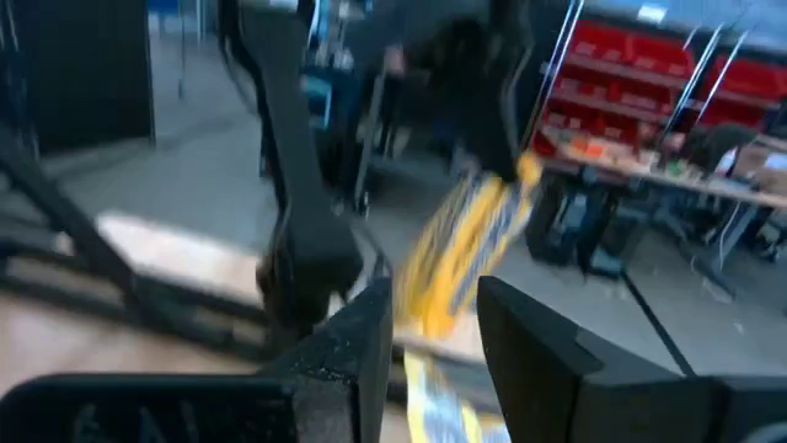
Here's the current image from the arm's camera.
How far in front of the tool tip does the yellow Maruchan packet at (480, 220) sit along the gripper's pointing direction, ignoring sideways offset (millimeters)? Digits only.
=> 115
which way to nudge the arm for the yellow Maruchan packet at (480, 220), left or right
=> right
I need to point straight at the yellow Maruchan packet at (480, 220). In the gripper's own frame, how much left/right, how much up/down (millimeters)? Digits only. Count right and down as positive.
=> 37, 21
